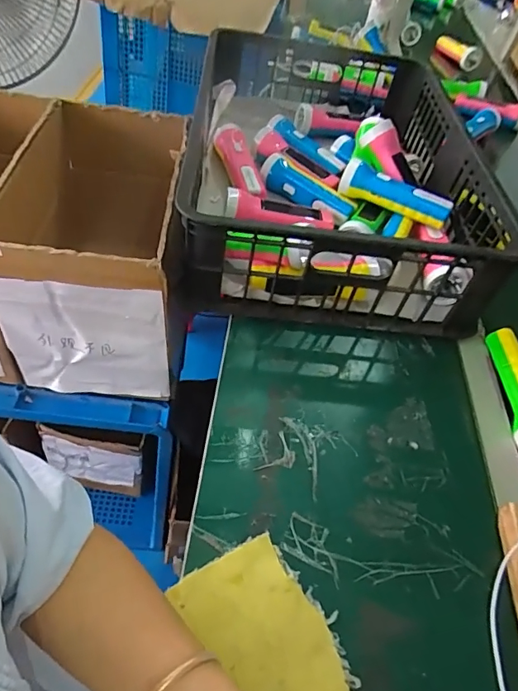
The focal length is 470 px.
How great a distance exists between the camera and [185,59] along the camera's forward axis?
134.4 cm

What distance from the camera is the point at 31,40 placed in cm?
82.8

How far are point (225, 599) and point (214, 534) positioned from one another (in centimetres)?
5.6

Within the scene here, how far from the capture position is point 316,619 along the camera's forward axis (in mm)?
371

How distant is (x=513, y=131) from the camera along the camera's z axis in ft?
3.841

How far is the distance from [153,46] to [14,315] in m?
1.067

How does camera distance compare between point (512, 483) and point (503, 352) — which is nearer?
point (512, 483)

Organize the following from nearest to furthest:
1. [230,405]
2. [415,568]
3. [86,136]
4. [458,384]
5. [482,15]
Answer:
1. [415,568]
2. [230,405]
3. [458,384]
4. [86,136]
5. [482,15]

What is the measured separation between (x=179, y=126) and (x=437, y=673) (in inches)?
29.50

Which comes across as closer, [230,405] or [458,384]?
[230,405]

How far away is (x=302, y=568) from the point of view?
398 mm

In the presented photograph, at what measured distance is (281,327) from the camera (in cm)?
59.2

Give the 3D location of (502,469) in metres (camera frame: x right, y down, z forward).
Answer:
(0.265, 0.137, 0.516)

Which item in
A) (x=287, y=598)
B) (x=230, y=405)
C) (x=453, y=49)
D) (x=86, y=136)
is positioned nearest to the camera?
(x=287, y=598)

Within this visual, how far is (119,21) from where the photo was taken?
4.070ft

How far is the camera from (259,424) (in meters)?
0.493

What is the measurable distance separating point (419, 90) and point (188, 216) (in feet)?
2.029

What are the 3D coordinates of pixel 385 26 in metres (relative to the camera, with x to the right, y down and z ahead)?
(0.305, -0.772, 1.217)

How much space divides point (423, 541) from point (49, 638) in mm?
325

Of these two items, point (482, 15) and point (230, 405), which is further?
point (482, 15)

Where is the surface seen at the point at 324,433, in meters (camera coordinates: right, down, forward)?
(0.069, 0.096, 0.499)

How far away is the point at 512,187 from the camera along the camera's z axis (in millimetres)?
1180

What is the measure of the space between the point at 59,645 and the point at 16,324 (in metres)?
0.409
